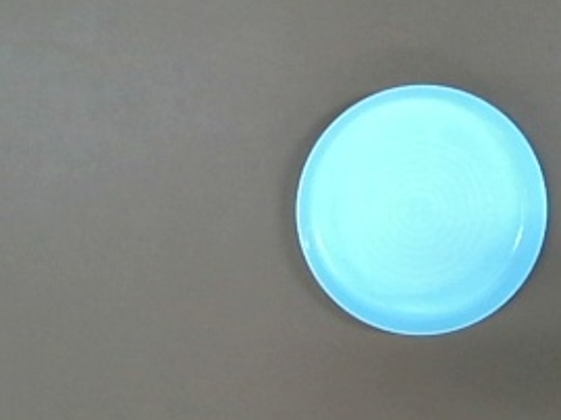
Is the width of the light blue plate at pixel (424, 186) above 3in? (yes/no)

yes

